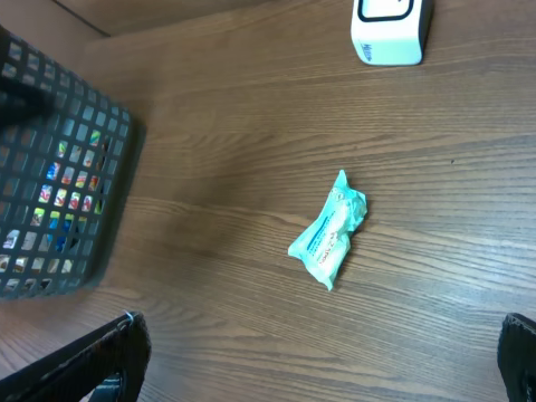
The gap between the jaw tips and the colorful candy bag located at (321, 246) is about 35 cm.
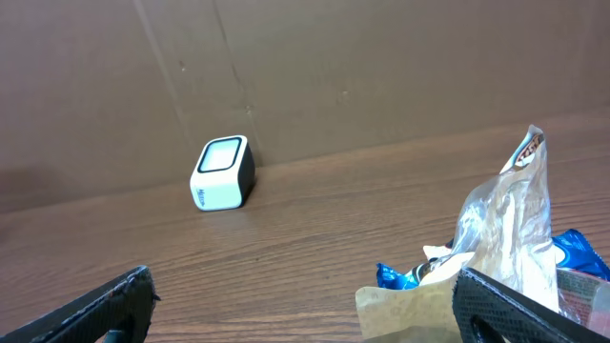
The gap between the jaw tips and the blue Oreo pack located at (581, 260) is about 28 cm.
